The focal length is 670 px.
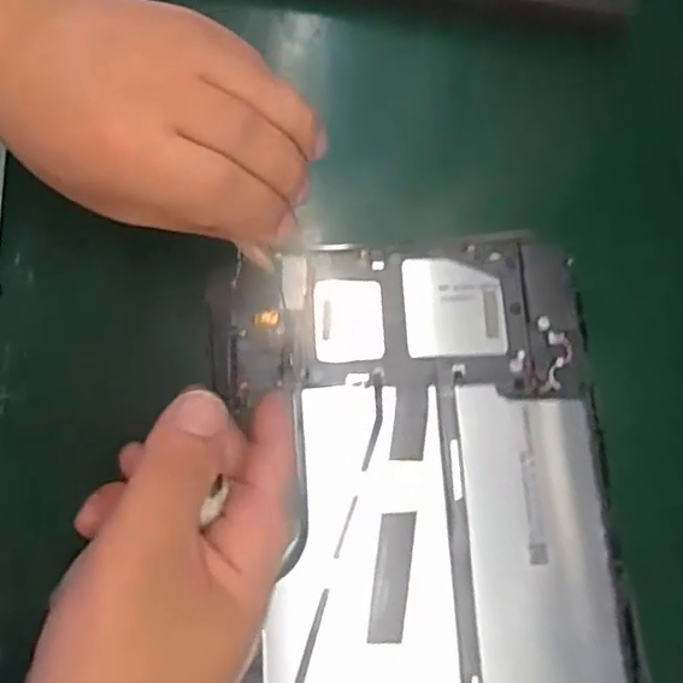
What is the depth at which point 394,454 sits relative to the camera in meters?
0.285

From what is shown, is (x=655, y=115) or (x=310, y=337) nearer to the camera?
(x=310, y=337)

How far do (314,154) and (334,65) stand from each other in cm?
28.4

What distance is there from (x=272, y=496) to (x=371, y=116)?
355 millimetres

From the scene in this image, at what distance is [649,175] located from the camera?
1.712 feet

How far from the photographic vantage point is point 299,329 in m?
0.287

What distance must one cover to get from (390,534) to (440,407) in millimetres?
52

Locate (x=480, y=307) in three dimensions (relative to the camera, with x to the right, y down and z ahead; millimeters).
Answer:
(58, -17, 295)

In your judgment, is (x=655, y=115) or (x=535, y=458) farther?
(x=655, y=115)

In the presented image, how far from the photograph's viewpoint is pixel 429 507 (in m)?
0.284

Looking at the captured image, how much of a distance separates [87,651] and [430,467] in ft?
0.468

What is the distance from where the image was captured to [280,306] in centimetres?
28.6

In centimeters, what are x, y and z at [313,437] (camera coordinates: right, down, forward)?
(-1.3, 3.6, 28.5)

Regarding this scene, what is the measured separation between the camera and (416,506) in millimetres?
284

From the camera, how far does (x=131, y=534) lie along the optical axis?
0.196 m

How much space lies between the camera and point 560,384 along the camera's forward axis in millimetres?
290

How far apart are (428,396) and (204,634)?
130 mm

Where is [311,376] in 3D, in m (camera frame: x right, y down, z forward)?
(-0.014, 0.012, 0.285)

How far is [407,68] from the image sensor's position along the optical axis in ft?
1.545

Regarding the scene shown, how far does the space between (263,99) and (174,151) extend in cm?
3.4
